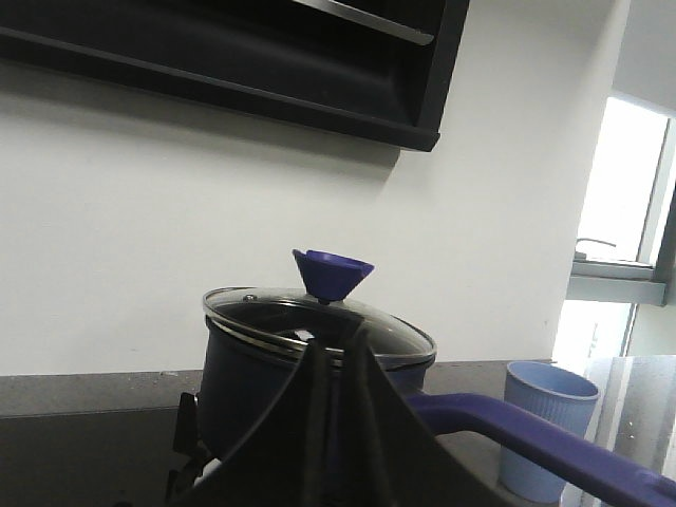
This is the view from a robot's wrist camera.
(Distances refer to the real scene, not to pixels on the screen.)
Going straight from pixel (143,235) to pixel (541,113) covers 594 millimetres.
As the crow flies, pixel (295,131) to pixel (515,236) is 403 millimetres.
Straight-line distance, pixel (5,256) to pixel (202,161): 213 millimetres.
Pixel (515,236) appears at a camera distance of 820 millimetres.
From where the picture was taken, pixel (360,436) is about 76 millimetres away.
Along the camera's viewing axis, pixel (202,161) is 583 millimetres out.
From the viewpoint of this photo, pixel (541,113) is 792 millimetres away.
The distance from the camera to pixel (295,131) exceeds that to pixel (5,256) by 112 millimetres.
